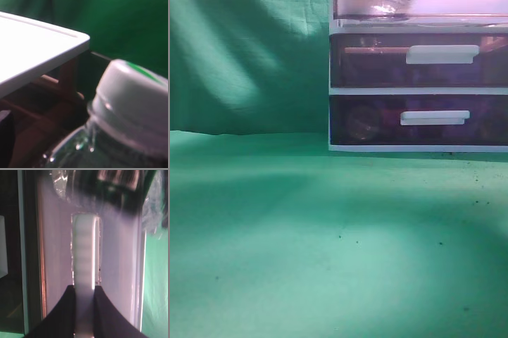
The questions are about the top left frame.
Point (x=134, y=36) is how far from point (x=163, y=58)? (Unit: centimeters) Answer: Roughly 7.3 centimeters.
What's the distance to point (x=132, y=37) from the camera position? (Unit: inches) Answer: 19.1 inches.
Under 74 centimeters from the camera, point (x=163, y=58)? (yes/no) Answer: Yes.
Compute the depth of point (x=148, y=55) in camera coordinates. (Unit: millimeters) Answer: Around 486 millimeters.
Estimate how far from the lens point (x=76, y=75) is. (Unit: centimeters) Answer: 32.9 centimeters.
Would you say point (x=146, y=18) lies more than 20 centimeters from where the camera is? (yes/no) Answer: Yes.
